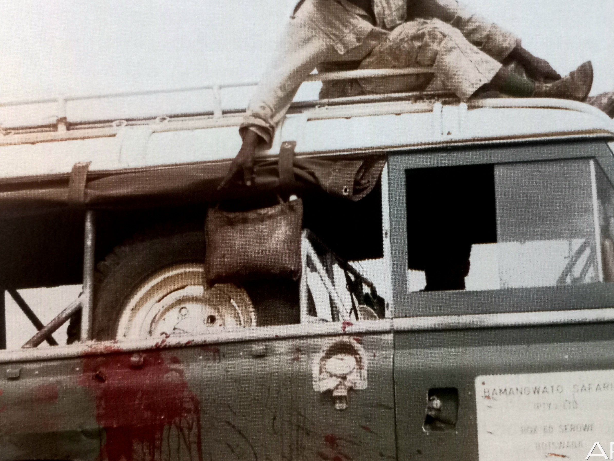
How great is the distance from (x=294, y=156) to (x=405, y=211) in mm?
571

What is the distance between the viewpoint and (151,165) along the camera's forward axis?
13.9ft

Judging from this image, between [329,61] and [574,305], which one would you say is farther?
[329,61]

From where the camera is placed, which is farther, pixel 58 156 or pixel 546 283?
pixel 58 156

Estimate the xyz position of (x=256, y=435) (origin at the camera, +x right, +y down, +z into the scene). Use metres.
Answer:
(-0.20, 0.83, 3.77)

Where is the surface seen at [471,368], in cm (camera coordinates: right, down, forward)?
(65, 54, 361)

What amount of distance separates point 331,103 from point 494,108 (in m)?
0.80

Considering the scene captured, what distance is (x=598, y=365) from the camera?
354 centimetres

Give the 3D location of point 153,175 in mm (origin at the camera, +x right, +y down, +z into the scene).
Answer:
(-693, -248, 4197)

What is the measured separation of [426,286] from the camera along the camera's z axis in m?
5.25

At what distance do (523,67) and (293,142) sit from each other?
1245mm

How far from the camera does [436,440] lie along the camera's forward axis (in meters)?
3.60

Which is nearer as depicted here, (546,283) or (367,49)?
(546,283)

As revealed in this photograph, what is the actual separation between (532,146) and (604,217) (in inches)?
16.8

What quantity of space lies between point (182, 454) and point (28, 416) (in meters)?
0.68

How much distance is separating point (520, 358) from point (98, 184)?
6.61ft

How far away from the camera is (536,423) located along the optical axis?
352cm

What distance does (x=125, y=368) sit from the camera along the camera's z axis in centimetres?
392

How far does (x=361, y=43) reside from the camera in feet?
14.4

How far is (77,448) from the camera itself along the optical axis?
3.87 m

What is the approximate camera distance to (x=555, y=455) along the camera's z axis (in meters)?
3.50
